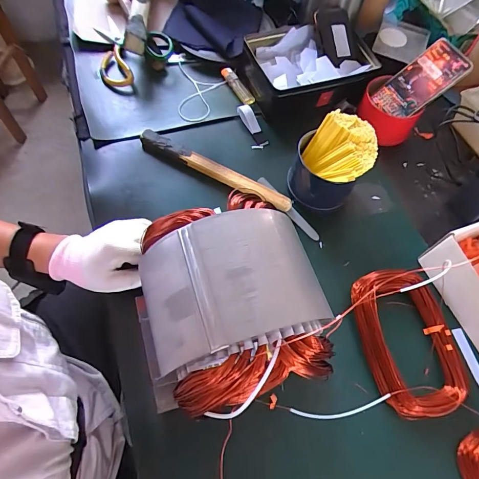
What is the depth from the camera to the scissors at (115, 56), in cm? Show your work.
Edges: (93, 28), (135, 93)
Actual size across the line of sight ≈ 14.4 cm
Size in the image = √((135 − 93)² + (93 − 28)²) = 77 px
Focal length ≈ 350 px
Distance = focal length × actual size / size in the image = 350 × 14.4 / 77 = 65.5 cm
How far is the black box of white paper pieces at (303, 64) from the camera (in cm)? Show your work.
Edges: (248, 88), (362, 31)
Actual size across the line of sight ≈ 22.9 cm
Size in the image = √((362 − 248)² + (88 − 31)²) = 127 px
Distance = focal length × actual size / size in the image = 350 × 22.9 / 127 = 63.1 cm
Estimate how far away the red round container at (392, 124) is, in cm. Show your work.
Edges: (366, 86), (410, 133)
Actual size across the line of sight ≈ 11.1 cm
Size in the image = √((410 − 366)² + (133 − 86)²) = 64 px
Distance = focal length × actual size / size in the image = 350 × 11.1 / 64 = 60.7 cm
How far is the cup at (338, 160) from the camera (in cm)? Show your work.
Edges: (365, 120), (298, 203)
Actual size across the line of sight ≈ 15.6 cm
Size in the image = √((365 − 298)² + (203 − 120)²) = 107 px
Distance = focal length × actual size / size in the image = 350 × 15.6 / 107 = 51.0 cm
